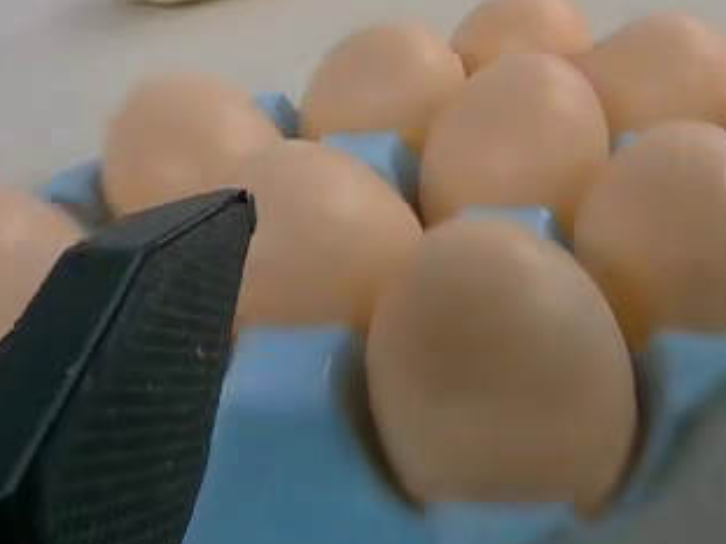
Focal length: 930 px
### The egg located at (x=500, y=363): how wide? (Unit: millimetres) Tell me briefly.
The breadth of the egg located at (x=500, y=363) is about 42 millimetres.

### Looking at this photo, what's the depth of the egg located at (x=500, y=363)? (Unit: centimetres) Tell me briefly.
Relative to the camera, the egg located at (x=500, y=363) sits at a depth of 13.4 centimetres.

